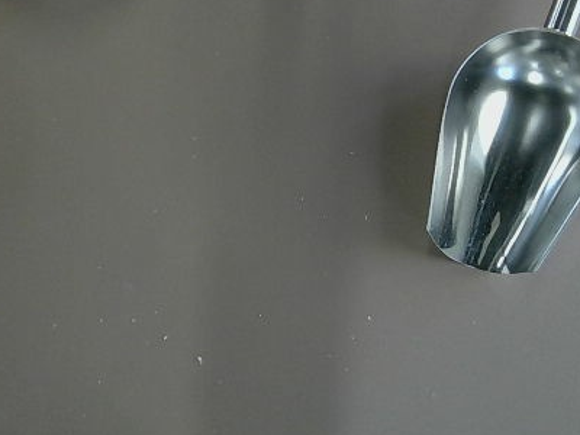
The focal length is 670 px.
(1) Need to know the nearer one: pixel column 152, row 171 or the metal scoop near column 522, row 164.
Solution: metal scoop near column 522, row 164
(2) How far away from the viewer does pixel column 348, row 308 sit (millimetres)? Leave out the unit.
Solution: 434
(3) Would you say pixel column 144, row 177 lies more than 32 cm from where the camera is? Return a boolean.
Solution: true
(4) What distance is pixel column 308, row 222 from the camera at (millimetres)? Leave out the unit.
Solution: 439
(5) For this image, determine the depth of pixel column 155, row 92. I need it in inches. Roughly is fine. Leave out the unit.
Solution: 18
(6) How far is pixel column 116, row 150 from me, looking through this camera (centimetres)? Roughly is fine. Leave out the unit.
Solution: 46
